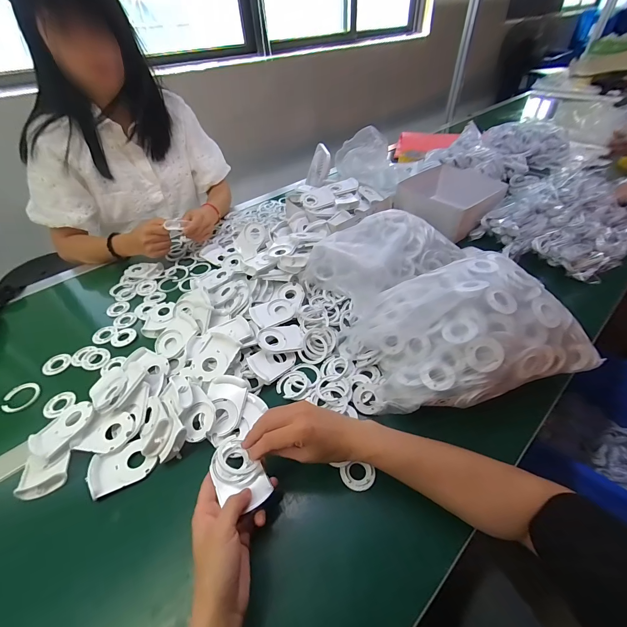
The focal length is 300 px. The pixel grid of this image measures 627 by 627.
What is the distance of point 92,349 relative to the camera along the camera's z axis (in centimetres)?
56.5

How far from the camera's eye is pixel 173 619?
0.999 ft

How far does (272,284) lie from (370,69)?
1.952m

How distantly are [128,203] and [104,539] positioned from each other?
0.769m

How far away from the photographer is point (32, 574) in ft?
1.096

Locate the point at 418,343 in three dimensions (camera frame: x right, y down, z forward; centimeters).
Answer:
(15.6, 4.4, 44.6)

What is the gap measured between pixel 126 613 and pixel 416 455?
0.342m

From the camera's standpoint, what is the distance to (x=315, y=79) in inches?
81.92

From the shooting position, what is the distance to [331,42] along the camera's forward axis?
183.4 centimetres

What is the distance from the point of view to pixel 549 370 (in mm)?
421

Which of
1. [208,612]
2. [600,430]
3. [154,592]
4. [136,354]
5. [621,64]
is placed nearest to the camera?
[208,612]

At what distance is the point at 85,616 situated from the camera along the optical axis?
308 mm

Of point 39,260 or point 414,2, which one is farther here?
point 414,2

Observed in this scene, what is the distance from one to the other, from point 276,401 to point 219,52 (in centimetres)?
172.5

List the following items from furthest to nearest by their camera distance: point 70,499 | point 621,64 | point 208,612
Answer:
point 621,64 → point 70,499 → point 208,612

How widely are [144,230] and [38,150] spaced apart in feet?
0.944

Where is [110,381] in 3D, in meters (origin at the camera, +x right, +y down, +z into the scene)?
(-0.332, 0.112, 0.493)

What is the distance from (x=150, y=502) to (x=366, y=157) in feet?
3.306

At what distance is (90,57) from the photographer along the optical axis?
0.587 metres

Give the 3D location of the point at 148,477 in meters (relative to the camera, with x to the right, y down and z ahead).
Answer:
(-0.223, 0.221, 0.406)

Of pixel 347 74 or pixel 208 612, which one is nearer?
pixel 208 612

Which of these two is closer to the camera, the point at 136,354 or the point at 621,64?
the point at 136,354

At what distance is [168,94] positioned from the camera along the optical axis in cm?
79.0
